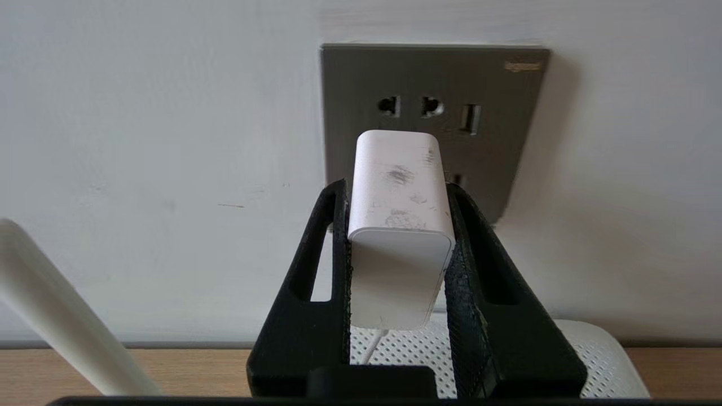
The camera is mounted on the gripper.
Please compare the dark grey wall socket and the adapter and say which is nearer to the camera. -> The adapter.
How broad is the adapter? Round it. -> 1 inch, roughly.
Give me a length estimate for the adapter. Round it. -> I'd guess 3 inches.
